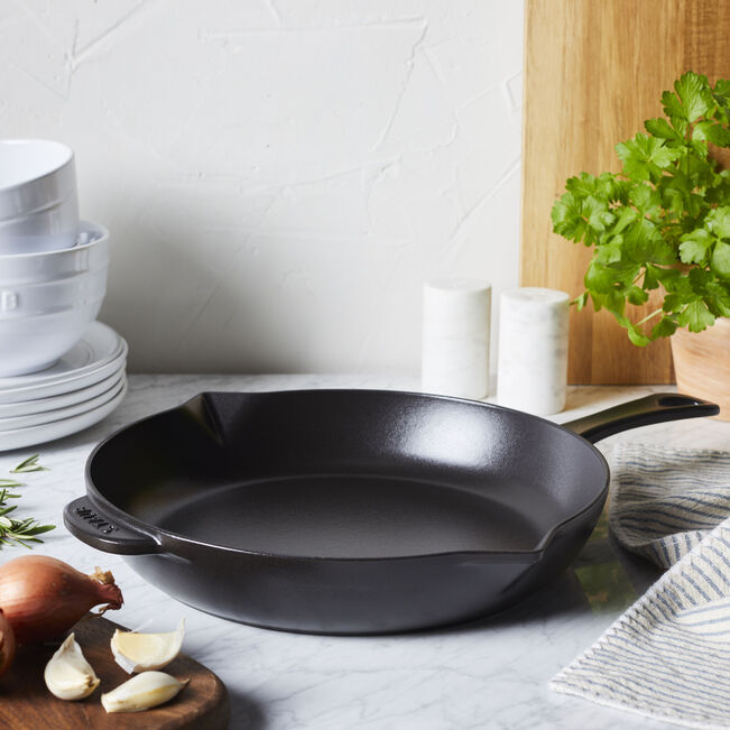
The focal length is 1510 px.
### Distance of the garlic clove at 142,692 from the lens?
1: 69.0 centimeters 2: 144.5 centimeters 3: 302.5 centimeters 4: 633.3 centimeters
1

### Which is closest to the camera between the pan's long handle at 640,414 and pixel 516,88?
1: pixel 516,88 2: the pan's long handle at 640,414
2

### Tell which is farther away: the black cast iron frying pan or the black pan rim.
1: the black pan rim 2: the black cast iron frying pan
2

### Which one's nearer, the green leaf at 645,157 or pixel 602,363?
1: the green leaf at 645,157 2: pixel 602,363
1

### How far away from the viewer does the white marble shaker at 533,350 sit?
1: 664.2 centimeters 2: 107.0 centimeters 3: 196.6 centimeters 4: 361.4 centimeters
2

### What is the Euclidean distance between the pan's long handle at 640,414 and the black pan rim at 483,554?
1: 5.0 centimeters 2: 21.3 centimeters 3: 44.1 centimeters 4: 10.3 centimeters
2

